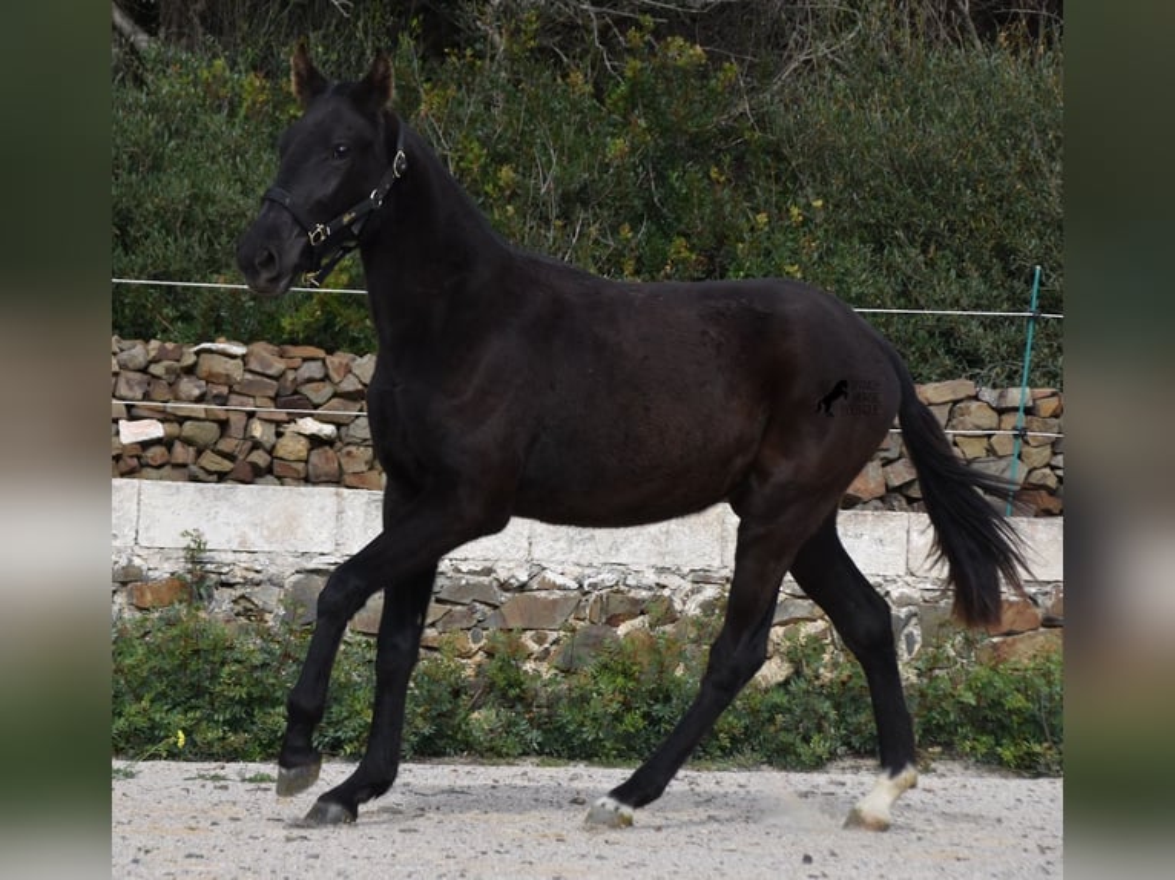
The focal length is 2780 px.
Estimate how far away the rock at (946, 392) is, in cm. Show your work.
Opposite edges: (918, 395), (976, 388)
Physical size ≈ 36.3 cm
Size in the image = √((976 − 918)² + (395 − 388)²) = 58 px
Distance = focal length × physical size / size in the image = 2780 × 36.3 / 58 = 1739.9 cm
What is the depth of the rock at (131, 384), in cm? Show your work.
Opposite edges: (113, 385), (148, 385)
Physical size ≈ 21.5 cm
Size in the image = 148 − 113 = 35 px
Distance = focal length × physical size / size in the image = 2780 × 21.5 / 35 = 1707.7 cm
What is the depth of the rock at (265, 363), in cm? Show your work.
Opposite edges: (244, 362), (285, 362)
Physical size ≈ 25.2 cm
Size in the image = 285 − 244 = 41 px
Distance = focal length × physical size / size in the image = 2780 × 25.2 / 41 = 1708.7 cm
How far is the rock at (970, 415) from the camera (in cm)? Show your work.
Opposite edges: (950, 416), (999, 417)
Physical size ≈ 30.1 cm
Size in the image = √((999 − 950)² + (417 − 416)²) = 49 px
Distance = focal length × physical size / size in the image = 2780 × 30.1 / 49 = 1707.7 cm
